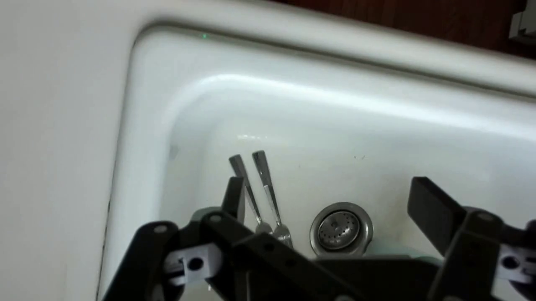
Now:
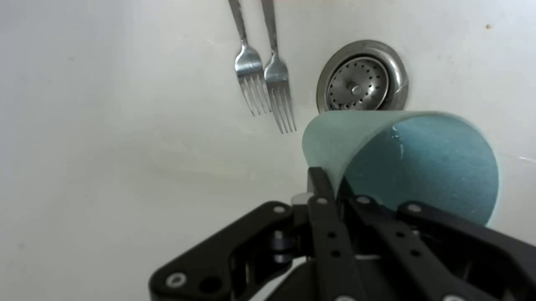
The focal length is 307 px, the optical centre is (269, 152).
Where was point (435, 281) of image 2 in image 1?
on the gripper
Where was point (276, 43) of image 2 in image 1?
[279, 216]
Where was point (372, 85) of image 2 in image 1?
[348, 227]
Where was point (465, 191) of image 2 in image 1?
out of view
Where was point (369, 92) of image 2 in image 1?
[345, 231]
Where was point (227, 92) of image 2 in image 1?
hidden
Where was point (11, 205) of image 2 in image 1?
out of view
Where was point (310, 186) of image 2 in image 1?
on the gripper
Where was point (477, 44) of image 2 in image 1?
hidden
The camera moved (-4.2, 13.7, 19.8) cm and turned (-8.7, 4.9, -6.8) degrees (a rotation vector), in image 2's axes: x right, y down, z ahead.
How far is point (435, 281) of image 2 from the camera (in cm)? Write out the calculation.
Match in image 1: it moves with the camera, so can't triangulate
Depth ≈ 7.5 cm
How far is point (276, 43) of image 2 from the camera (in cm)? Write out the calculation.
Match in image 1: (279, 216)
Lens distortion: small
Corrected for the turn = (279, 216) rotated by (8.7, -4.9, 6.8) degrees = (248, 168)
Disparity in y = 168 − 43 = 125 px
Pixels from centre = 168 − 152 = 16 px
Depth = (focal length × move down − pixels from centre × move ahead) ÷ disparity = (307 × 13.7 − 16 × 19.8) ÷ 125 = (4205.9 − 316.8) ÷ 125 = 3889.1 ÷ 125 = 31.1 cm
